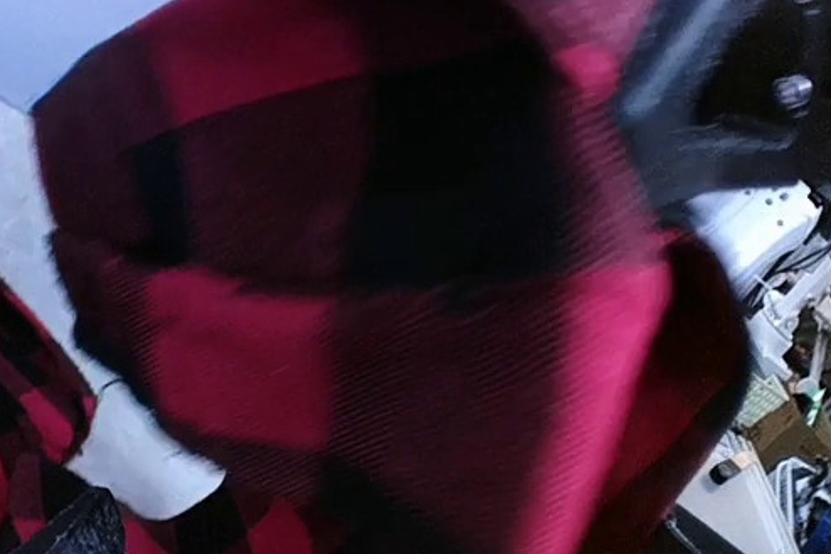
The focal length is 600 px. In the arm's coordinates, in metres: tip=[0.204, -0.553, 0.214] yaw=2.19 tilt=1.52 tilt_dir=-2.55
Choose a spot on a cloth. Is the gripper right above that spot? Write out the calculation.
Cloth: at (362, 243)
Going straight down, the gripper lands at: (365, 521)
Offset right in the image: about -0.024 m
Offset up in the image: about 0.013 m
Image right, in the arm's axes = (cos(yaw), sin(yaw)) = (cos(2.19), sin(2.19)) = (-0.580, 0.814)
Image up, in the arm's axes = (-sin(yaw), cos(yaw)) = (-0.814, -0.580)
Move = offset right * image right + offset up * image up = -0.024 * (-0.580, 0.814) + 0.013 * (-0.814, -0.580) = (0.003, -0.027) m
New position = tip + move = (0.204, -0.553) + (0.003, -0.027) = (0.207, -0.580) m
Distance to move = sqrt(0.003^2 + (-0.027)^2) = 0.027 m
Lined up (within 0.02 m)? 0.027 >= 0.02, so no
